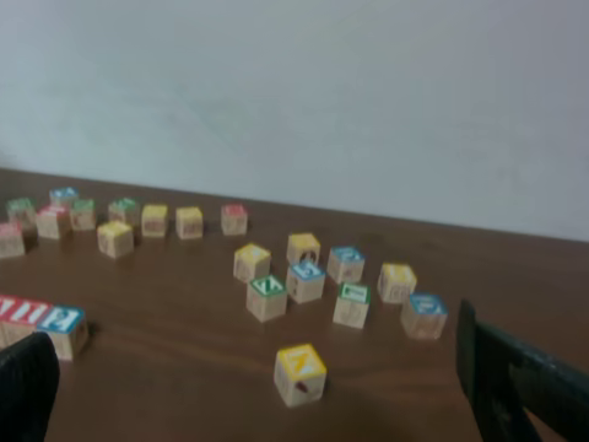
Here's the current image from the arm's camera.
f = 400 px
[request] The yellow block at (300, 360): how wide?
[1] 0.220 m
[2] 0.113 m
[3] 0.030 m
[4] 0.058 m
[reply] 3
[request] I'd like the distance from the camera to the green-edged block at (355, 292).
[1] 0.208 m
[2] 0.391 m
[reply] 2
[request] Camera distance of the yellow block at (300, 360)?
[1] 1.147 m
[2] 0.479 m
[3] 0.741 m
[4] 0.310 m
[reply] 4
